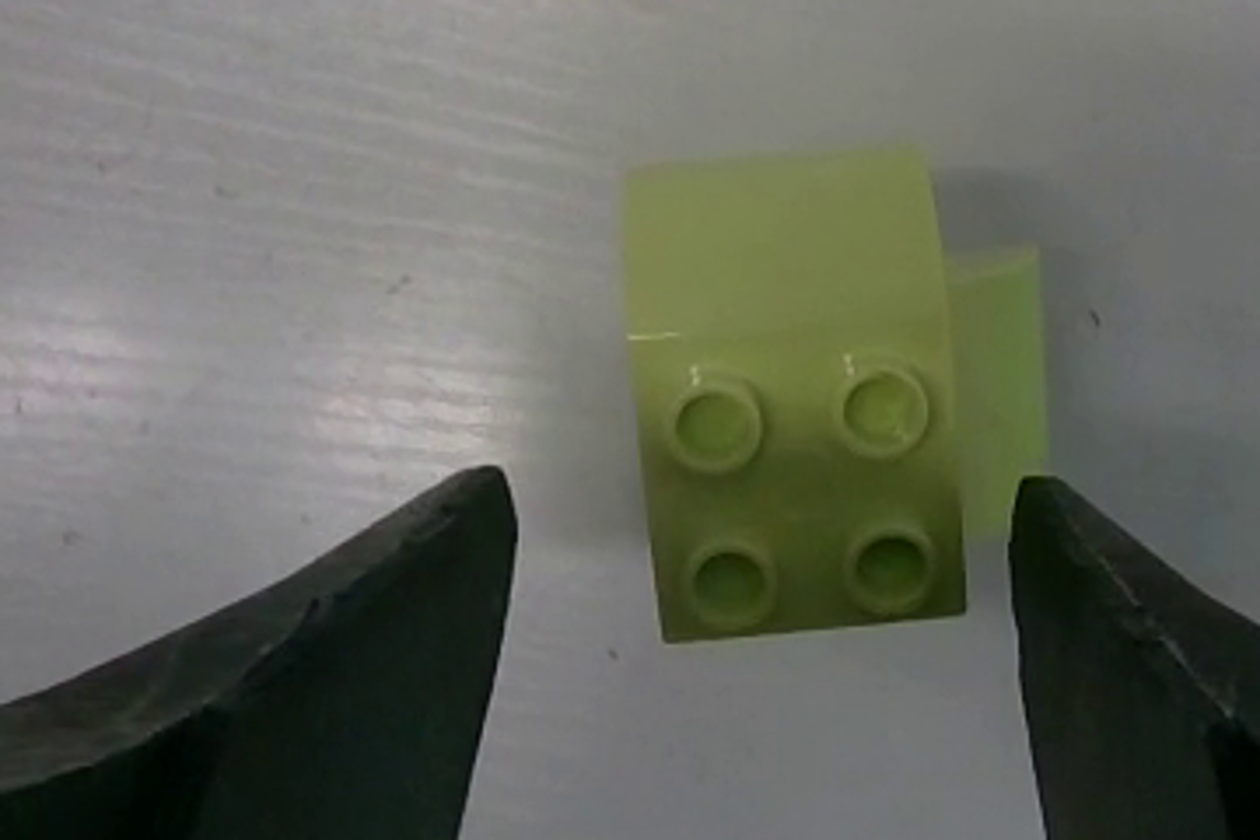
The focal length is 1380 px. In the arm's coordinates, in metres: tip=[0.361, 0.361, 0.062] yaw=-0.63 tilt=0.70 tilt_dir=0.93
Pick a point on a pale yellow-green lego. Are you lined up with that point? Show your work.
Pale yellow-green lego: pixel (796, 453)
Going straight down, the gripper lands at: (755, 509)
Error right in the image ≈ 0.004 m
Error up in the image ≈ 0.009 m
Image right, in the arm's axes = (cos(yaw), sin(yaw)) = (cos(-0.63), sin(-0.63)) = (0.808, -0.589)
Image up, in the arm's axes = (-sin(yaw), cos(yaw)) = (0.589, 0.808)
Move = error right × image right + error up × image up = 0.004 × (0.808, -0.589) + 0.009 × (0.589, 0.808) = (0.009, 0.005) m
New position = tip + move = (0.361, 0.361) + (0.009, 0.005) = (0.370, 0.366) m
Distance to move = √(0.009² + 0.005²) = 0.010 m
Lined up (within 0.02 m)? 0.010 < 0.02, so yes
